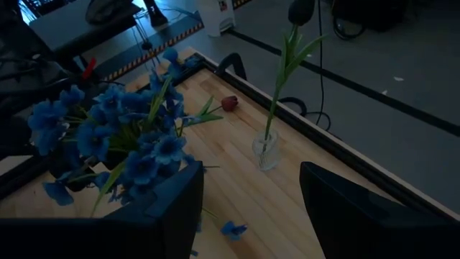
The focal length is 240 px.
(1) what's the in-plane offset to the small blue blossom at column 233, row 230 from the tool tip's line
a. left 7 millimetres and up 274 millimetres
b. left 7 millimetres and down 274 millimetres
Solution: b. left 7 millimetres and down 274 millimetres
(2) Please tell me the depth of the small blue blossom at column 233, row 230 as seen from the camera.
a. 208 millimetres
b. 302 millimetres
c. 439 millimetres
d. 143 millimetres
Solution: c. 439 millimetres
